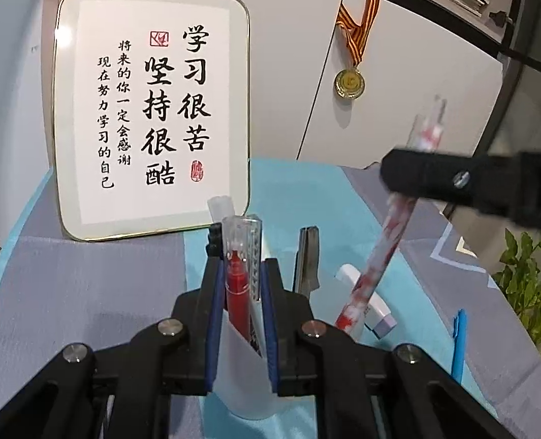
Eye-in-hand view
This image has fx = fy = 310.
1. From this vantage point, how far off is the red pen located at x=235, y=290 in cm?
11.5
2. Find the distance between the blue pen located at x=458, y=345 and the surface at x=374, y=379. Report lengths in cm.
26.5
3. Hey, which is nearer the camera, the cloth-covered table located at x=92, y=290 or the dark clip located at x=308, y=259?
dark clip
